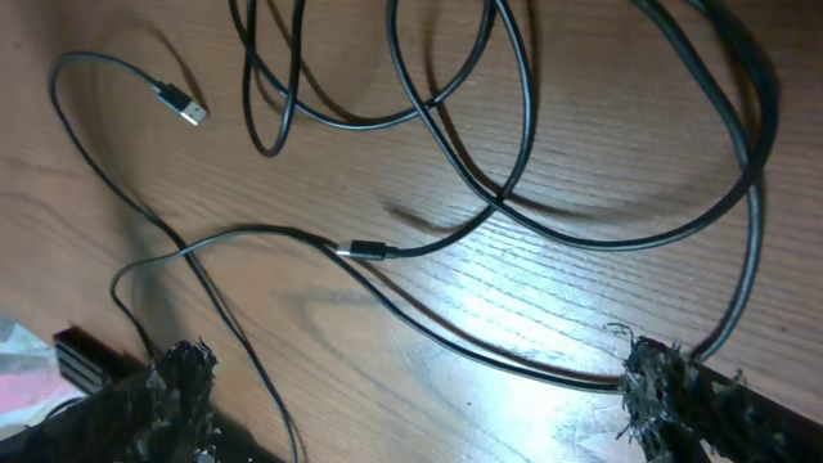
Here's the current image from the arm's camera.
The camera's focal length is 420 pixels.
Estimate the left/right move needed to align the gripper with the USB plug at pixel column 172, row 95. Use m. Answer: Centering the tool tip on the USB plug at pixel column 172, row 95 calls for a sideways translation of 0.161m left.
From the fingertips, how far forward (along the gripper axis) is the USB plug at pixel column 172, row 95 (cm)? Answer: Measured along the approach axis, the fingertips are short of the USB plug at pixel column 172, row 95 by 22.0cm.
